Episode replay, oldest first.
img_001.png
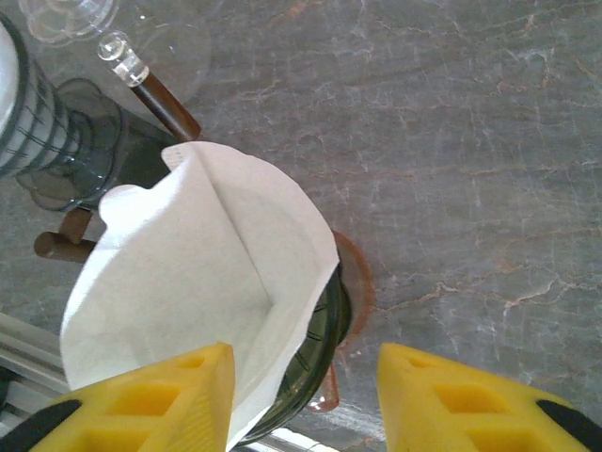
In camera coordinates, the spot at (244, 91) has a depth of 0.343 meters.
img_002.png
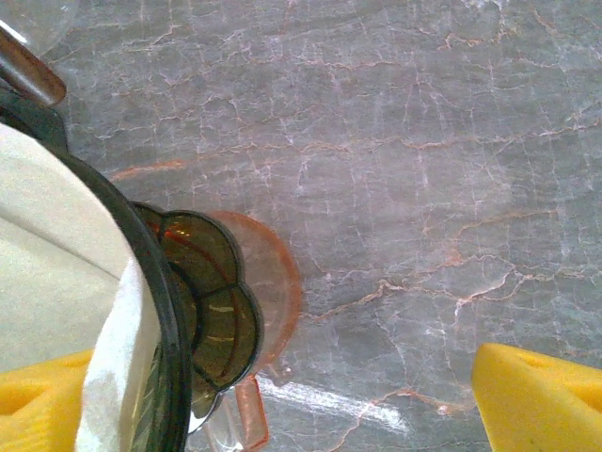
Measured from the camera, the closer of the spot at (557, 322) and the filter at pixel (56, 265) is the filter at pixel (56, 265).
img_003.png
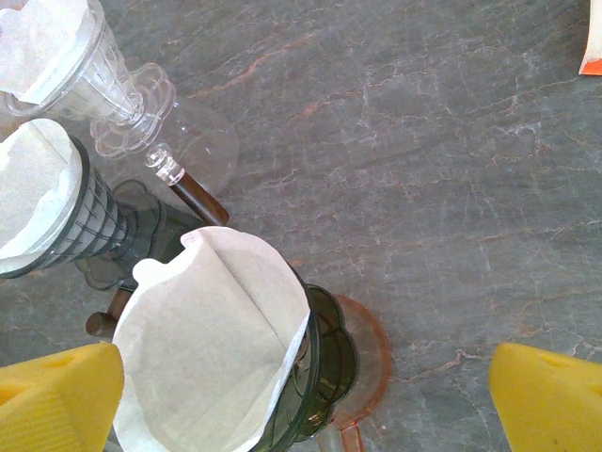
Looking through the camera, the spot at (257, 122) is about 0.424 meters away.
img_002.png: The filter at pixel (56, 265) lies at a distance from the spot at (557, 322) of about 0.253 meters.
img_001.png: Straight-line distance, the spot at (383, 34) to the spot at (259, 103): 0.124 meters.
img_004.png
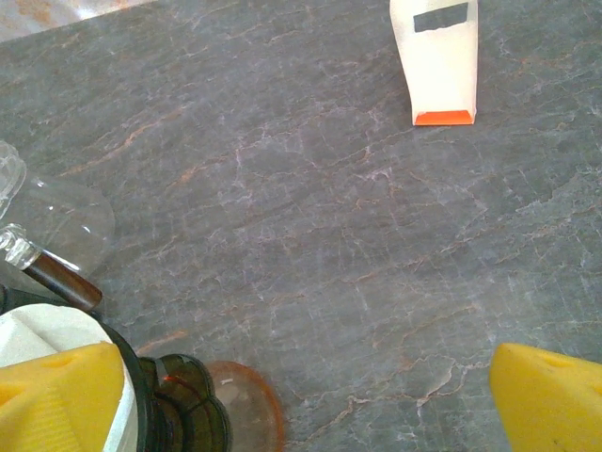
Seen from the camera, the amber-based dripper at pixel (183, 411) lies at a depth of 0.203 meters.
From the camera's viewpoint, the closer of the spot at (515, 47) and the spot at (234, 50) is the spot at (515, 47).
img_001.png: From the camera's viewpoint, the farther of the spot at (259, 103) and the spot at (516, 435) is the spot at (259, 103).
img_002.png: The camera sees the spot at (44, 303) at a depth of 0.102 meters.
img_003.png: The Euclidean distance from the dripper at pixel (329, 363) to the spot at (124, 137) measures 0.258 meters.
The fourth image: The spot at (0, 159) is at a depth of 0.299 meters.
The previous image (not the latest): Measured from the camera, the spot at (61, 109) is 0.260 meters away.
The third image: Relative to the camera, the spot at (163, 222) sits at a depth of 0.301 meters.
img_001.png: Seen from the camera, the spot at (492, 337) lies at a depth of 0.263 meters.
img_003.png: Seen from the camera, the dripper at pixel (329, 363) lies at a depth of 0.217 meters.
